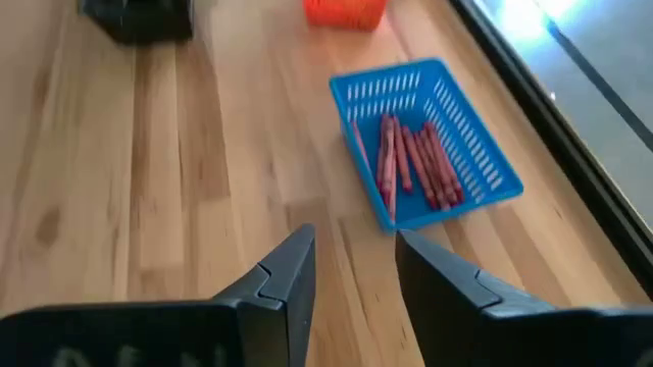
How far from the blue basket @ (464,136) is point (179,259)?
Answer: 26.8 cm.
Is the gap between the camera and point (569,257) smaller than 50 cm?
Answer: Yes.
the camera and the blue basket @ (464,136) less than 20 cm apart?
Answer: No.
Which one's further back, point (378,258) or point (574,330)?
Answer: Point (378,258).
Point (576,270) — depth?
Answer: 27.9 cm.
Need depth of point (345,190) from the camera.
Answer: 30.8 cm.
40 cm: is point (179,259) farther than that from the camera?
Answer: No.
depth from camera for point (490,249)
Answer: 28.6 cm.
